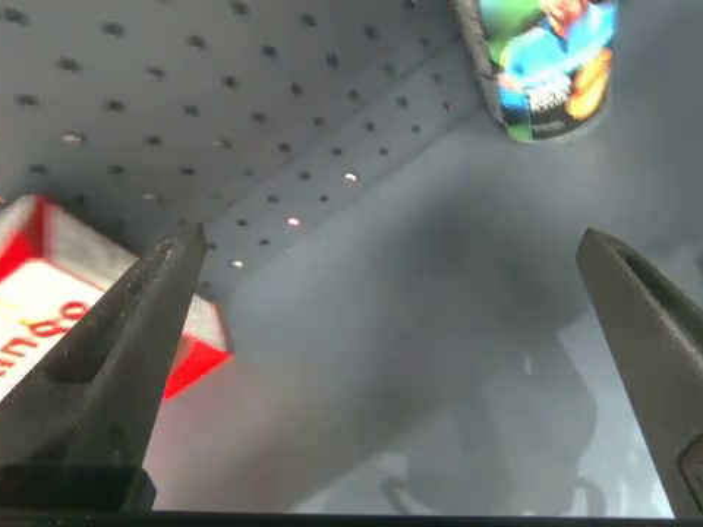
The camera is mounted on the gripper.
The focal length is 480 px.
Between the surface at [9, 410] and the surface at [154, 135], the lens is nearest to the surface at [9, 410].
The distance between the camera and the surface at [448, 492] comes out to 21.9 centimeters.
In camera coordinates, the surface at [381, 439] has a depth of 24.3 centimeters.
